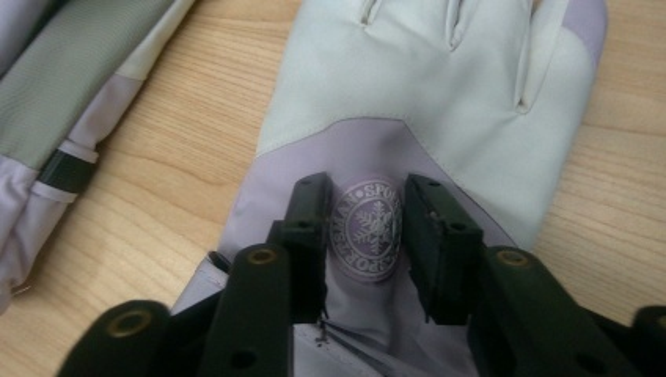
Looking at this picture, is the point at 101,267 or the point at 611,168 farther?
the point at 101,267

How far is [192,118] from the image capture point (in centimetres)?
16.4

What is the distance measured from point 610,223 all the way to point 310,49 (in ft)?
0.408

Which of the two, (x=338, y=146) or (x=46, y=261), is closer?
(x=338, y=146)

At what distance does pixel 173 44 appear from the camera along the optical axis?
0.579 feet

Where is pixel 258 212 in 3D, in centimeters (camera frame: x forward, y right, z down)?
(11.4, -2.5, 0.8)

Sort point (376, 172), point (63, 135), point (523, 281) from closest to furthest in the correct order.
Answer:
1. point (523, 281)
2. point (376, 172)
3. point (63, 135)

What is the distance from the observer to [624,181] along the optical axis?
0.127 metres

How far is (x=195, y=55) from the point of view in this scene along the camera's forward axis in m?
0.173

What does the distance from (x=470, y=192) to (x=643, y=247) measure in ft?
0.248

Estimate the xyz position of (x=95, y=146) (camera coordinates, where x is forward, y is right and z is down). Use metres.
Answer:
(0.158, -0.110, -0.019)

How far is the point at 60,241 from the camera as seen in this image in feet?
0.524

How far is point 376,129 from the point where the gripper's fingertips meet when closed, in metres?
0.028

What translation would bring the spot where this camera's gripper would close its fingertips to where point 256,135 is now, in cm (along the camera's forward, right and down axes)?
(4.4, -4.3, -3.1)

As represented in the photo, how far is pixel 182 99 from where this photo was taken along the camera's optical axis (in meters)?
0.168

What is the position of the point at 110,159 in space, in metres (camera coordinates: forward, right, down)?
(0.166, -0.108, -0.014)

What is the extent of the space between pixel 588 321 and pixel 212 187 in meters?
0.140

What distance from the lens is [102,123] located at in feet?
0.513

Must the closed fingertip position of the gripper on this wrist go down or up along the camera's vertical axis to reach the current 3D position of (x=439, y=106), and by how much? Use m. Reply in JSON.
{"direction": "up", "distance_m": 0.030}

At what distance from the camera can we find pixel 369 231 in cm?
9.3

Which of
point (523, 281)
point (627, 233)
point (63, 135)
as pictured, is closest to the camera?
point (523, 281)

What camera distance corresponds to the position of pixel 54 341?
149 mm

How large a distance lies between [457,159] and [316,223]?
0.050 meters

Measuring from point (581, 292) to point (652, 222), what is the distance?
0.037m

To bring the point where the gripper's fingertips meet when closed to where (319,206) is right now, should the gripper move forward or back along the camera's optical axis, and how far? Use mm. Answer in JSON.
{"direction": "back", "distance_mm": 33}

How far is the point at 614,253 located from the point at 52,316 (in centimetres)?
23.1
